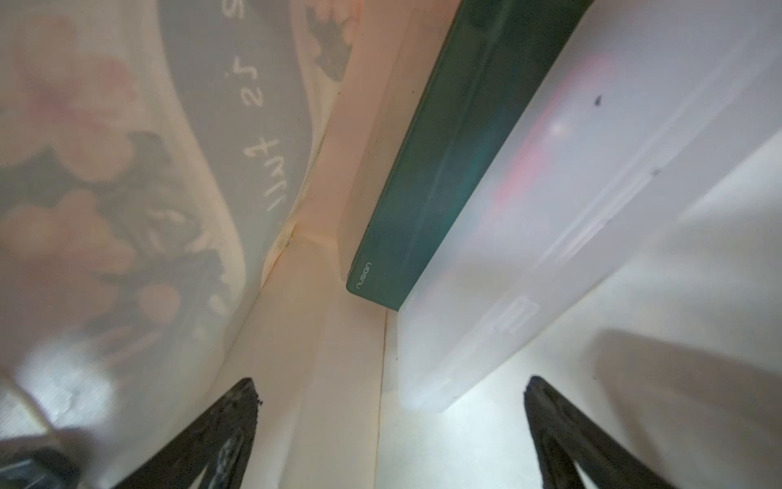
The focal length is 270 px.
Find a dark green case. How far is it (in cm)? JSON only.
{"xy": [506, 39], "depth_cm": 12.3}
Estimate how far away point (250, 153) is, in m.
0.12
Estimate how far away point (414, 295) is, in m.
0.20
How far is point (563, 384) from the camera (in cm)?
12.7
